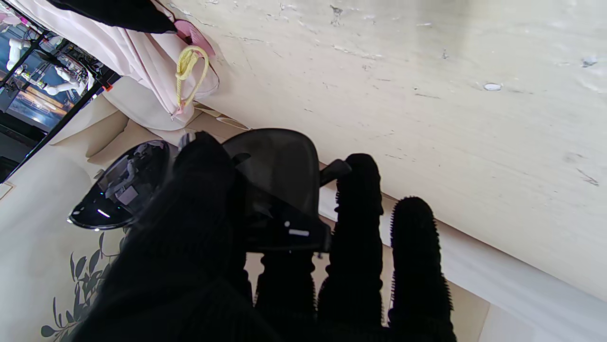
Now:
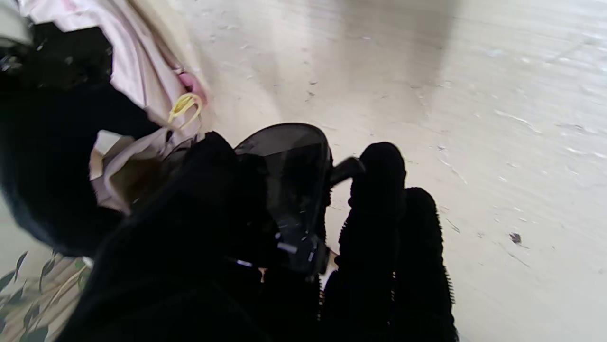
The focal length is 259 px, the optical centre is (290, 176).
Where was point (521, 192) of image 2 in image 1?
out of view
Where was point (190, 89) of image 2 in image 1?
[190, 40]
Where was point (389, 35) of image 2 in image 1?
out of view
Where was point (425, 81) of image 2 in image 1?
out of view
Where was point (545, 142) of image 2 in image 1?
out of view
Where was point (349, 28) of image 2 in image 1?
out of view
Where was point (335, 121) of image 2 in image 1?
[380, 47]
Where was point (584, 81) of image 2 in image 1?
out of view
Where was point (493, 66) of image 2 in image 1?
out of view
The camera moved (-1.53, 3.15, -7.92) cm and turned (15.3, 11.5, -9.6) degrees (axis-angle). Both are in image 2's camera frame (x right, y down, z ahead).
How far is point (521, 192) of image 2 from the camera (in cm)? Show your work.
Match in image 1: out of view, so can't triangulate
Depth by eye ≈ 21.4 cm
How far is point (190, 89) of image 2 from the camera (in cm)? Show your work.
Match in image 1: (190, 40)
Lens distortion: small
With the camera's turn undone = (190, 40) rotated by (-15.3, -11.5, 9.6) degrees = (159, 93)
Shift in x = 159 - 190 = -31 px
Pixels from centre = 159 - 290 = -131 px
Depth = (focal length × move right - pixels from centre × move ahead) / shift = (259 × (-1.53) - (-131) × (-7.92)) / (-31) = (-396.27 - 1037.52) / (-31) = -1433.79 / (-31) = 46.3 cm
